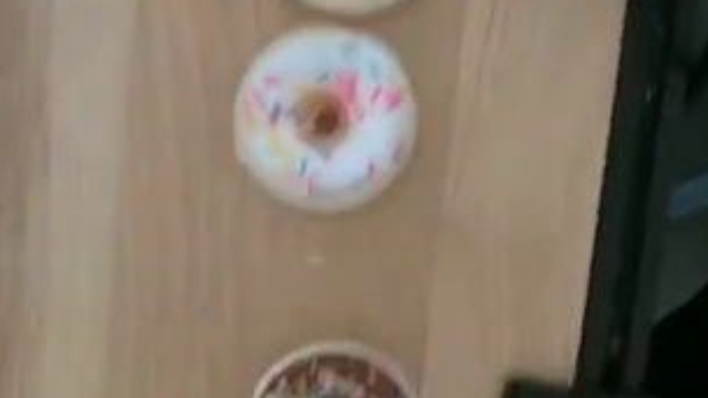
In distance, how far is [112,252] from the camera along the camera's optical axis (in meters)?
0.216

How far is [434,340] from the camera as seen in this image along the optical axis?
8.73 inches

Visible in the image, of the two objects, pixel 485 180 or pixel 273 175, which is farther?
pixel 485 180

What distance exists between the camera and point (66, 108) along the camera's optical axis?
0.215m

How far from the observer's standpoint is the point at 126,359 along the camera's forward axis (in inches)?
8.50

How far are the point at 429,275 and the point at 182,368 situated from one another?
0.078m

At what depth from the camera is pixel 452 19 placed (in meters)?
0.223

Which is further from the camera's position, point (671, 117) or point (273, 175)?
point (671, 117)

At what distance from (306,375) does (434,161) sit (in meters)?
0.072

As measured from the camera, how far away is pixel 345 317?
22.0cm

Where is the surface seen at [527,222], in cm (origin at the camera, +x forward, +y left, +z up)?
(22.4, -5.0, -0.7)

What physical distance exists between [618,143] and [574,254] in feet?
0.113

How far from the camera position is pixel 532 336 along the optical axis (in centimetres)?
22.3

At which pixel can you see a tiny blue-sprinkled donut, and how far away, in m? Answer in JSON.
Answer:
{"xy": [324, 117], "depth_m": 0.210}

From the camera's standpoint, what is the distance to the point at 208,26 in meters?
0.218

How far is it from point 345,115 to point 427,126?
2.7 cm

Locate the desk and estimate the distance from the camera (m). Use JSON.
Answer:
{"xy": [103, 210], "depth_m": 0.215}

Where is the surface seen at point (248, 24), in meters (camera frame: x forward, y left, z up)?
(0.218, 0.030, 0.049)
